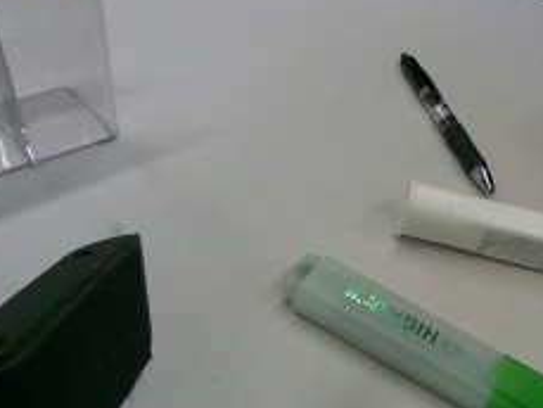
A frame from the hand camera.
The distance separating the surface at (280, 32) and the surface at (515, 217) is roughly 237 millimeters.
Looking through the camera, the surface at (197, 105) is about 298 millimeters away.
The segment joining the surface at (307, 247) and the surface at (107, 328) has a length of 149 millimeters.
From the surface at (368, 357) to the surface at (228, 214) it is 89 millimeters.
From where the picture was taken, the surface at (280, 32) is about 384 millimeters away.
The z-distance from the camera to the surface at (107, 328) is 77 millimeters.
